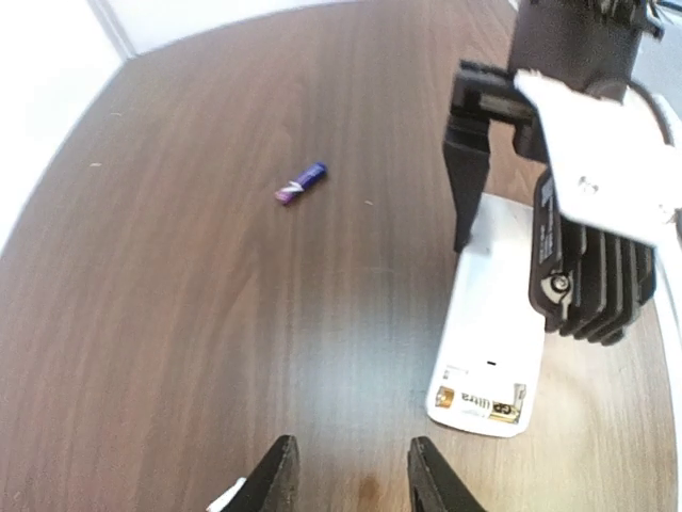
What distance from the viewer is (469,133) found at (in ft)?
0.474

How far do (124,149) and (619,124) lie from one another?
1.505 feet

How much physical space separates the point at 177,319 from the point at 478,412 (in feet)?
0.661

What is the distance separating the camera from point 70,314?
251 mm

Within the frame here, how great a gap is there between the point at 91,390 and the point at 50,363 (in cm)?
6.8

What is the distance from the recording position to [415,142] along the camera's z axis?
27.3 centimetres

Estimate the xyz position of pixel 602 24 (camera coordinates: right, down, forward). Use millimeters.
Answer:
(92, -88, 87)

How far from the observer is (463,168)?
144mm

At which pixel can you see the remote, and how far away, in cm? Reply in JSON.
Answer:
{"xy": [490, 331], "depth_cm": 18.2}

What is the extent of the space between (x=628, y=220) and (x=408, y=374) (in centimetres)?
14.3

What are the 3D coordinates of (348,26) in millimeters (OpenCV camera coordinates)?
(-2, -320, 405)

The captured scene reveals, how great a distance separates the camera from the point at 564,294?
0.076 metres

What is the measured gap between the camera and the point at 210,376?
0.676ft

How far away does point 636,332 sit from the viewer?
0.565 feet

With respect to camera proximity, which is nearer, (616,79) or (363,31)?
(616,79)

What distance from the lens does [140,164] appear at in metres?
0.331

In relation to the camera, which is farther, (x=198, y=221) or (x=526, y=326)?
(x=198, y=221)

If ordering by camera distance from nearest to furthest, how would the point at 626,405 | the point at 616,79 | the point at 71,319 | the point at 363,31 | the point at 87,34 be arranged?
the point at 616,79 < the point at 626,405 < the point at 71,319 < the point at 363,31 < the point at 87,34
